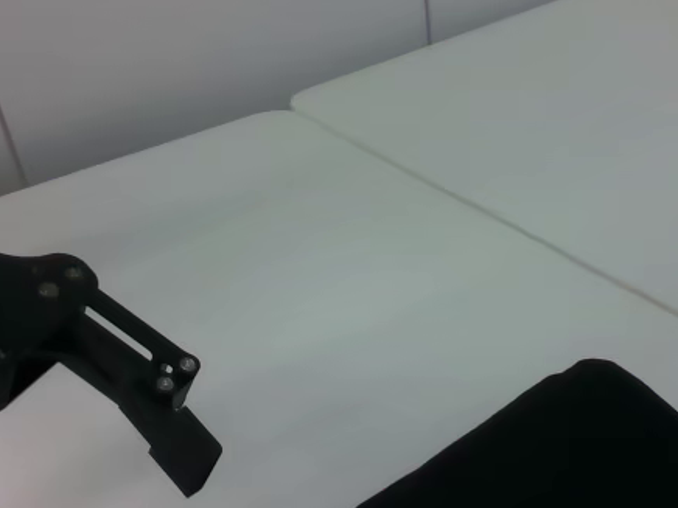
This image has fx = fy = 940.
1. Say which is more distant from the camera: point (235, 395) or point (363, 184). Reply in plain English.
Seen from the camera, of point (235, 395) and point (363, 184) the further one is point (363, 184).
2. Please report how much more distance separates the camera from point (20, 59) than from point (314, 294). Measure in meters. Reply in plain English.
The additional distance from the camera to point (20, 59), beyond point (314, 294), is 0.215 m.
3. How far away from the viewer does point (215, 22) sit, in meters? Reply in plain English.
In this image, the depth of point (215, 22) is roughly 0.799 m.
